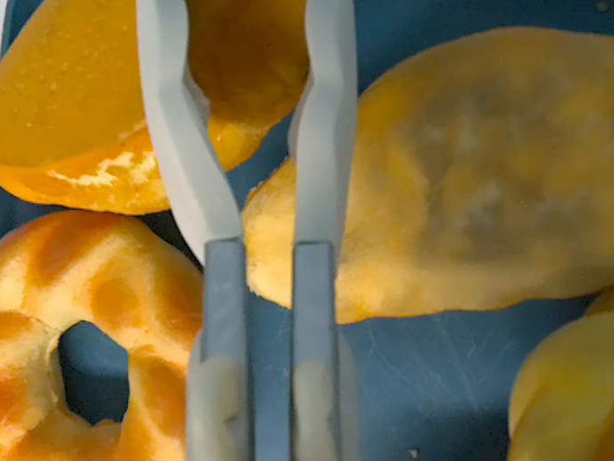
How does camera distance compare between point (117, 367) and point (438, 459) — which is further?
point (117, 367)

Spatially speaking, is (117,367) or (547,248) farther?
(117,367)

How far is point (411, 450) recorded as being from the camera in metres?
0.182

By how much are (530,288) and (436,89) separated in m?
0.046

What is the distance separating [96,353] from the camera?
0.208 m

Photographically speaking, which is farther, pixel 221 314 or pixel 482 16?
pixel 482 16

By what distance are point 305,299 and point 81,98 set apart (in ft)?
0.322

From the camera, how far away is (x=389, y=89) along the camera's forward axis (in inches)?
5.70

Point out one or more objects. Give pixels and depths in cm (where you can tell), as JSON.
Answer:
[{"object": "knobbly ring", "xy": [69, 382]}, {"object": "glossy orange half-round bun", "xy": [78, 67], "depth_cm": 15.7}, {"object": "dark blue rectangular tray", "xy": [439, 393], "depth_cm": 18.0}, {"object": "flat pale oval pastry", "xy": [551, 161], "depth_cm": 13.2}, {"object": "larger ring", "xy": [5, 390]}]

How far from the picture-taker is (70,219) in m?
0.187

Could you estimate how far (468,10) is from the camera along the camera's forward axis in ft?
0.592

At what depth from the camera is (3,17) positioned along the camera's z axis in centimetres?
22.2

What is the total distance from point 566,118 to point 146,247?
115 millimetres

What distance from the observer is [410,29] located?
0.184 m

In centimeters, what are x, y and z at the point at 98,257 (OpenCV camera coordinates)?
(-6.3, 0.9, 17.9)

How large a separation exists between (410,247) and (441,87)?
0.034 meters

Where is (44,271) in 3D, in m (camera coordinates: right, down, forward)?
(-0.083, 0.013, 0.184)

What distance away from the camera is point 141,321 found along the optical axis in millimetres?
173
